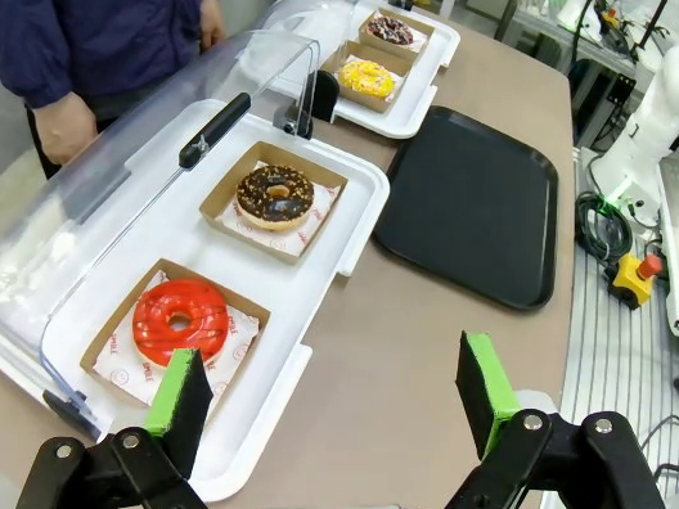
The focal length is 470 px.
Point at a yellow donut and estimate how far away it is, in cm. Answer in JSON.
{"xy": [364, 76], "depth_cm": 73.8}
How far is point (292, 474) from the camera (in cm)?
37.7
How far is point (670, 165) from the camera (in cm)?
101.7
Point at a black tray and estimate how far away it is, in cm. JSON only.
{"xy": [470, 212], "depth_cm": 62.4}
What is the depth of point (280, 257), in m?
0.511
